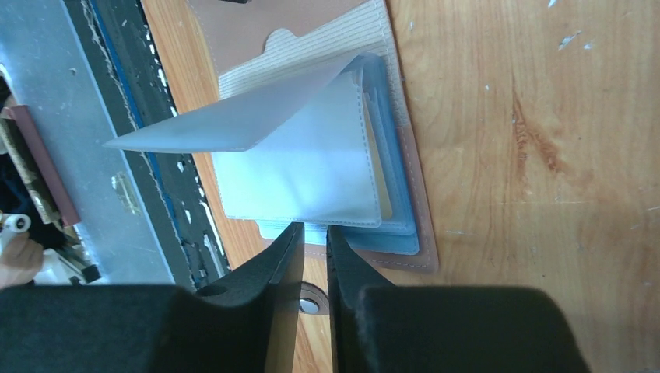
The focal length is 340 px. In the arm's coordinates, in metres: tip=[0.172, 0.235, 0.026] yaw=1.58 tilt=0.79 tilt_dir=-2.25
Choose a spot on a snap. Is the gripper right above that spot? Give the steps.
Snap: at (310, 305)
Spot straight below the gripper: (320, 224)
Gap right in the image ≈ -0.018 m
Gap up in the image ≈ -0.066 m
Image right, in the arm's axes = (cos(yaw), sin(yaw)) = (cos(1.58), sin(1.58)) = (-0.009, 1.000)
Image up, in the arm's axes = (-sin(yaw), cos(yaw)) = (-1.000, -0.009)
Move = gap right × image right + gap up × image up = -0.018 × (-0.009, 1.000) + (-0.066) × (-1.000, -0.009) = (0.066, -0.017) m
Target = tip + move = (0.172, 0.235) + (0.066, -0.017) = (0.238, 0.218) m
Distance to move = √(0.066² + (-0.017)²) = 0.068 m
Lined up (within 0.02 m)? 0.068 ≥ 0.02, so no
